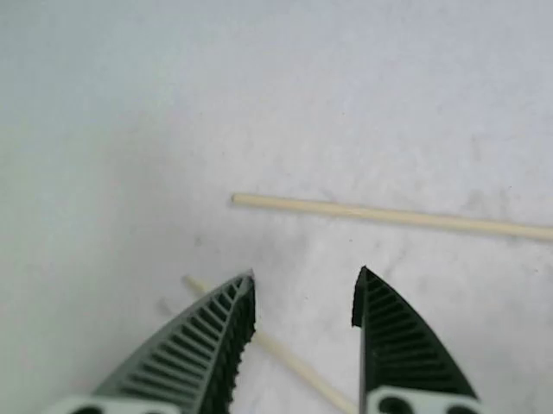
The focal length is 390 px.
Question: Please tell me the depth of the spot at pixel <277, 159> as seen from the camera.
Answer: 206 millimetres

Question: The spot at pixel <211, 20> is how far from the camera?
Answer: 245 millimetres

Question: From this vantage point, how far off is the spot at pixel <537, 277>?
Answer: 173 millimetres

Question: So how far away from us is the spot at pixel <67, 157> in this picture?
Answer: 222 millimetres

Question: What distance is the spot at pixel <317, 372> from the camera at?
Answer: 171 millimetres

